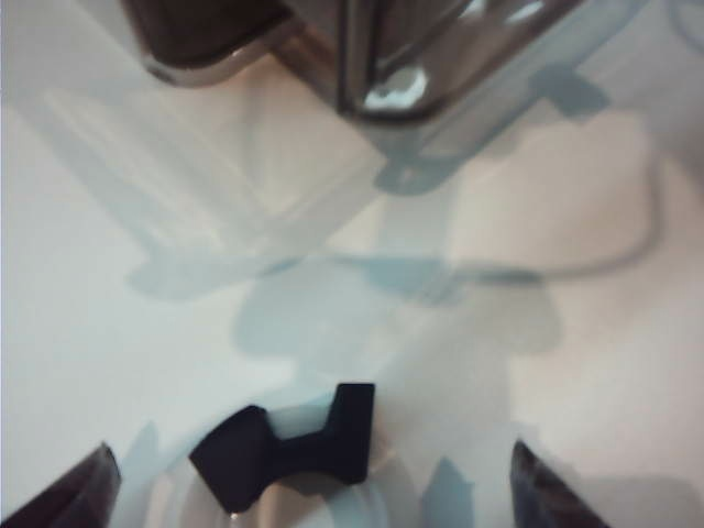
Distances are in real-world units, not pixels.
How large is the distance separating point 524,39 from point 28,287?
13.1 centimetres

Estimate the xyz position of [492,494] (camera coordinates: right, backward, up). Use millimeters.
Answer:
(31, -117, -54)

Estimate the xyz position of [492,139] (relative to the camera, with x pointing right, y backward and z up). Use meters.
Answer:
(0.042, -0.160, 0.040)

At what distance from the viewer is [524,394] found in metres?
0.127

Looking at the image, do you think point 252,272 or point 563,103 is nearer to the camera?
point 252,272

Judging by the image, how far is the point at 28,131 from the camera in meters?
0.150

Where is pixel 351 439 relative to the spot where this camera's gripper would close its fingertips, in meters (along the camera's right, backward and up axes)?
(0.007, -0.010, 0.001)

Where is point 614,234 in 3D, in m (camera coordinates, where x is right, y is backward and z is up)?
(0.075, -0.148, 0.009)

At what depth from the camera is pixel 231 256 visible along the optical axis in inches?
5.43

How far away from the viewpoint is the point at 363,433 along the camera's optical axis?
106mm

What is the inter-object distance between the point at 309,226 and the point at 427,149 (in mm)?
46

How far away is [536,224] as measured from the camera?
14.8cm

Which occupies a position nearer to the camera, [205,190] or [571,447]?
[571,447]

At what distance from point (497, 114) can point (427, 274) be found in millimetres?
63

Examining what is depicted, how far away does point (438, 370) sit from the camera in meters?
0.129

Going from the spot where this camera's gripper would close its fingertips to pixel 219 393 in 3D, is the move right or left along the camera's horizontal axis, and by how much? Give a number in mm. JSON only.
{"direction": "left", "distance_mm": 26}

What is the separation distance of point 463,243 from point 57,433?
4.47 inches

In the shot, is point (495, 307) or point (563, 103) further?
point (563, 103)

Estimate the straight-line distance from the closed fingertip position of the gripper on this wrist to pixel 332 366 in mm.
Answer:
35

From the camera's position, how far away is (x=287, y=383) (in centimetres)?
12.5

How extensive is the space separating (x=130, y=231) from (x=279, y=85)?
0.067 metres

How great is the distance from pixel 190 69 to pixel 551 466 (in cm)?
15.3

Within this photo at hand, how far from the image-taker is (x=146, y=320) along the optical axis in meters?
0.129

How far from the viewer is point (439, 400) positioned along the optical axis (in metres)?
0.125
